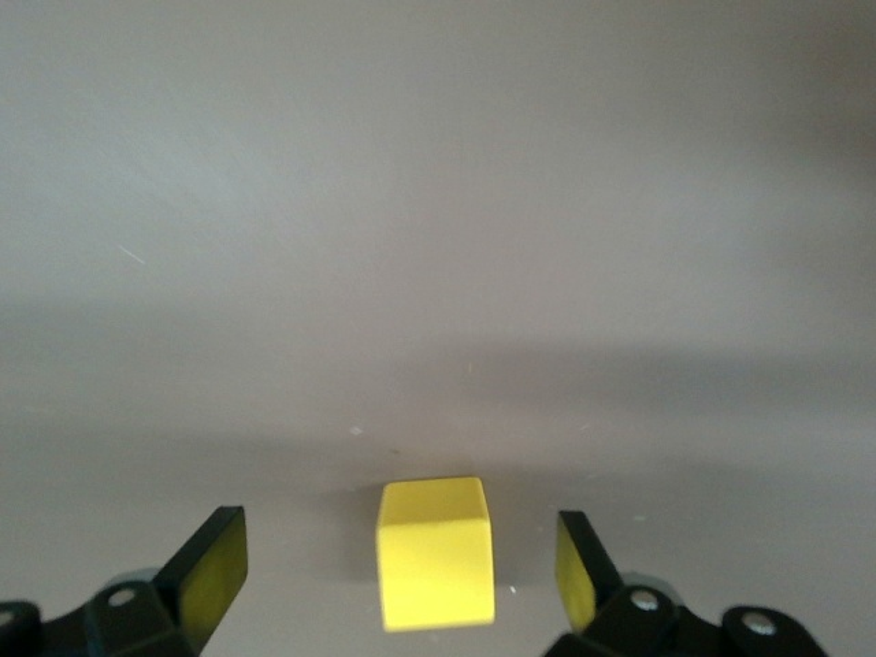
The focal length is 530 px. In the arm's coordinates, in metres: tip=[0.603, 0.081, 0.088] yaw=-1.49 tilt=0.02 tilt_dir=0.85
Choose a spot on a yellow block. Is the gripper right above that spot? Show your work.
Yellow block: at (433, 523)
Where the gripper would land: (420, 429)
Gap right in the image ≈ 0.007 m
Gap up in the image ≈ -0.029 m
Image right, in the arm's axes = (cos(yaw), sin(yaw)) = (cos(-1.49), sin(-1.49)) = (0.081, -0.997)
Image up, in the arm's axes = (-sin(yaw), cos(yaw)) = (0.997, 0.081)
Move = gap right × image right + gap up × image up = 0.007 × (0.081, -0.997) + (-0.029) × (0.997, 0.081) = (-0.028, -0.009) m
Goal = tip + move = (0.603, 0.081) + (-0.028, -0.009) = (0.575, 0.072) m
Length of the move = √((-0.028)² + (-0.009)²) = 0.029 m
Lined up (within 0.02 m)? 0.029 ≥ 0.02, so no
